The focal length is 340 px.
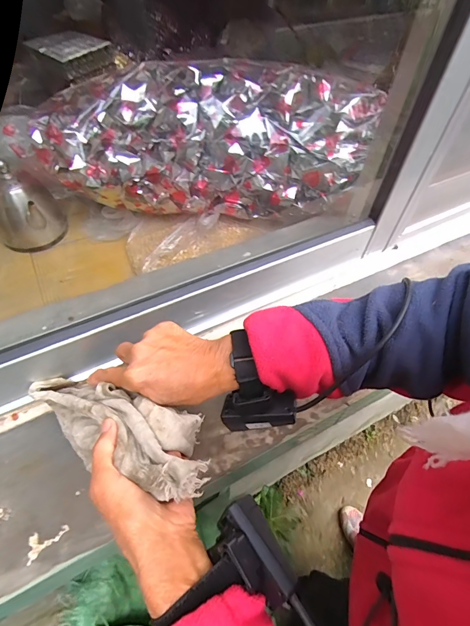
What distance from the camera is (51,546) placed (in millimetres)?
326

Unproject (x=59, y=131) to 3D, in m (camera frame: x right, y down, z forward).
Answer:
(-0.267, -0.276, 0.518)

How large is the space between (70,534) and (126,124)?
22.00 inches

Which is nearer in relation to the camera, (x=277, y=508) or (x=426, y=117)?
(x=426, y=117)

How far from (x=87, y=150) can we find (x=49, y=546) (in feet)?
1.78

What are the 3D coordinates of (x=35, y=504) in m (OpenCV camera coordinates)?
(-0.197, 0.189, 0.342)

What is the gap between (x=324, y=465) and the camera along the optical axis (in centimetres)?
120.9

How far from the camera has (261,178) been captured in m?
0.57

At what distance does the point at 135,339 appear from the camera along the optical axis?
0.41 m

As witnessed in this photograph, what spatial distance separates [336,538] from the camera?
1.11 meters

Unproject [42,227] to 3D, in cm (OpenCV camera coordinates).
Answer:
(-37.5, -16.8, 66.6)

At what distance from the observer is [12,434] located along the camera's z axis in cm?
37.6

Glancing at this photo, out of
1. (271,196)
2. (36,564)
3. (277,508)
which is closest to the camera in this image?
(36,564)

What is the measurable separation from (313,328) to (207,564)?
0.20 meters

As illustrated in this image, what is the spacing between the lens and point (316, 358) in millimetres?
298

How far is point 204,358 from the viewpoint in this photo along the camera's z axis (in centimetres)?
31.7

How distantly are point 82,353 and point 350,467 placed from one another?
3.694 ft

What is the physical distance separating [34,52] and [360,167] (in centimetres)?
152.5

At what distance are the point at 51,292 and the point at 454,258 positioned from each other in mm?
717

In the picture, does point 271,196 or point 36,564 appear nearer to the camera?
point 36,564

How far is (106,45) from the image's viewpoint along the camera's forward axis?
1425 millimetres

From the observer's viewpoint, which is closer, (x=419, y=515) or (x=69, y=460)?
(x=419, y=515)

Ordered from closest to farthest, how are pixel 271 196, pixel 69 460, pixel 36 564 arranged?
pixel 36 564
pixel 69 460
pixel 271 196
